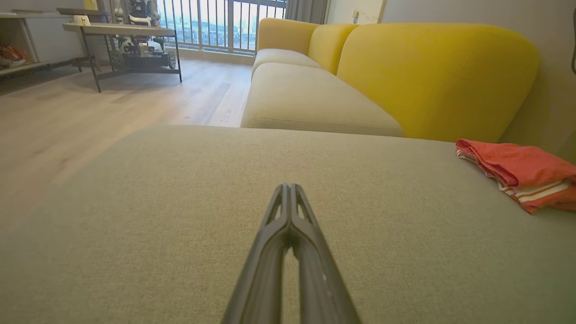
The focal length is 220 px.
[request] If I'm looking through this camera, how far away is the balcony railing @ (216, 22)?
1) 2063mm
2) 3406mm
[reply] 2
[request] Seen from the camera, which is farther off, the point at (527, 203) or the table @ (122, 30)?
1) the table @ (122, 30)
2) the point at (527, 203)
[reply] 1
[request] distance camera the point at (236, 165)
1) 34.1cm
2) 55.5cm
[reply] 1
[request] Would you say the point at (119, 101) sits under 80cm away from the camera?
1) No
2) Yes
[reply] 1
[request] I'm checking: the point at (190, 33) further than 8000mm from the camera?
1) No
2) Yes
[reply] 1
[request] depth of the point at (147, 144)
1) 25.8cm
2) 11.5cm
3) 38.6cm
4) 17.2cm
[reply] 3
